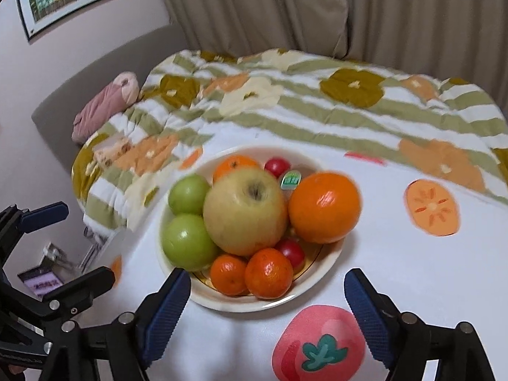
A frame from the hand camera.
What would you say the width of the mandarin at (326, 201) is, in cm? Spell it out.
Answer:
six centimetres
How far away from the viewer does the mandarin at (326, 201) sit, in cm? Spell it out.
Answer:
sixteen centimetres
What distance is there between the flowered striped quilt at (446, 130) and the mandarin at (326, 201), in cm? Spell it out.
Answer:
sixty-seven centimetres
